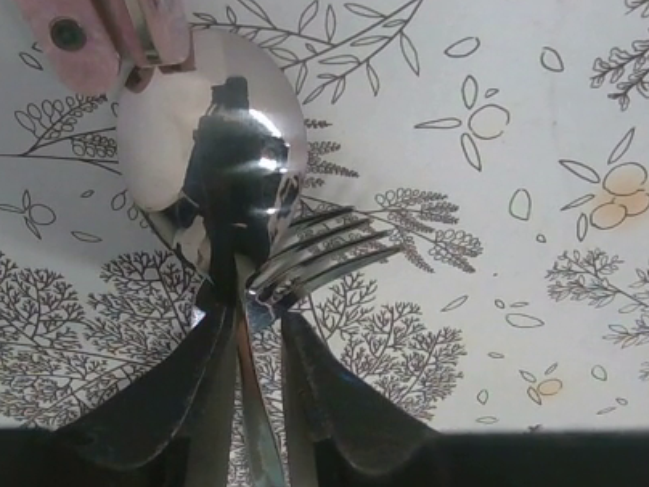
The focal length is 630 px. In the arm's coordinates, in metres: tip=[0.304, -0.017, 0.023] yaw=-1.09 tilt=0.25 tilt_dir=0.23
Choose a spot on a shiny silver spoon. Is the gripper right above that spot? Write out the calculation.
Shiny silver spoon: at (212, 139)
Going straight down, the gripper lands at: (256, 320)
Gap right in the image: about -0.008 m
Gap up in the image: about 0.049 m
Image right, in the arm's axes = (cos(yaw), sin(yaw)) = (cos(-1.09), sin(-1.09)) = (0.462, -0.887)
Image up, in the arm's axes = (-sin(yaw), cos(yaw)) = (0.887, 0.462)
Move = gap right * image right + gap up * image up = -0.008 * (0.462, -0.887) + 0.049 * (0.887, 0.462) = (0.040, 0.030) m
Goal = tip + move = (0.304, -0.017) + (0.040, 0.030) = (0.344, 0.013) m
Distance to move = sqrt(0.040^2 + 0.030^2) = 0.050 m
Lined up (within 0.02 m)? 0.050 >= 0.02, so no
